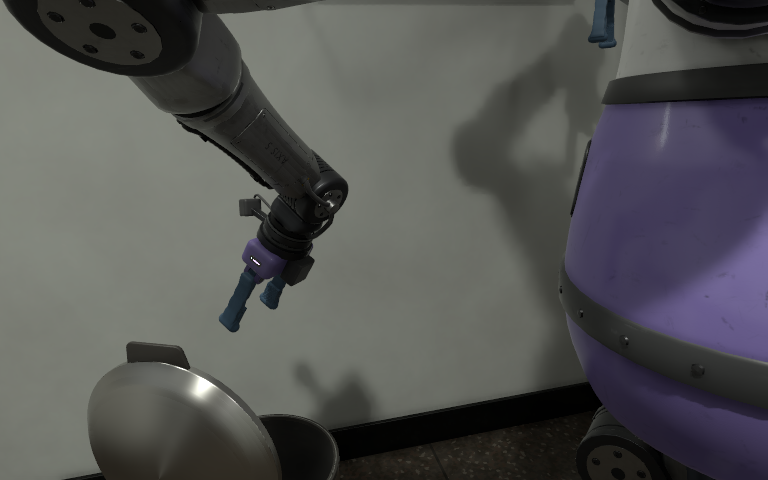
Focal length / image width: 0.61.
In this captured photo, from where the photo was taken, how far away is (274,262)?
1.878ft

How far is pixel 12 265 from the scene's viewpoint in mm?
937

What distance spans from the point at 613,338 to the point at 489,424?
39.47 inches

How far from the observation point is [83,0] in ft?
0.763

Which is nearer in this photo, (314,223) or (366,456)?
(314,223)

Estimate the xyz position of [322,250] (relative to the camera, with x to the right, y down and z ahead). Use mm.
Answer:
(-138, 24, 1073)

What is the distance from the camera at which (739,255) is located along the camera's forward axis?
0.307 metres

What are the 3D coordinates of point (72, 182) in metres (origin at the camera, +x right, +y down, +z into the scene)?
(-0.604, -0.111, 0.926)

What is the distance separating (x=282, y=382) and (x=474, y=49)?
87.4 centimetres

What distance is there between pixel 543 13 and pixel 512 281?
2.049ft

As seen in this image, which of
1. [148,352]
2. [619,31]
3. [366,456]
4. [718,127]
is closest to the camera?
[718,127]

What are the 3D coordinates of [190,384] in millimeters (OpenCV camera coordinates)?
(-200, 149, 493)

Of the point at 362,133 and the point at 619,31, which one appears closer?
the point at 362,133

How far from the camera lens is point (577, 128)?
3.756 feet

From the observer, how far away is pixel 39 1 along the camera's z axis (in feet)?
0.772

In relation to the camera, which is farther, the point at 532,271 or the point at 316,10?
the point at 532,271

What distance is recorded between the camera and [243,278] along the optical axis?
0.590 metres

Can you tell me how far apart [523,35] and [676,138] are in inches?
32.04

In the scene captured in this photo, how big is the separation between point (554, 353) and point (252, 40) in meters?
1.061

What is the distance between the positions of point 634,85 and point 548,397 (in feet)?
3.599

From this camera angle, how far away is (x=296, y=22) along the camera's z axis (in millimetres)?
949

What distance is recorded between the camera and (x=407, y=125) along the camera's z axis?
1.049 metres

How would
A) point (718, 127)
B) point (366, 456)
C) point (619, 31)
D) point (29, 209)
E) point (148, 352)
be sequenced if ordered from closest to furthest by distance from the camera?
1. point (718, 127)
2. point (148, 352)
3. point (29, 209)
4. point (619, 31)
5. point (366, 456)
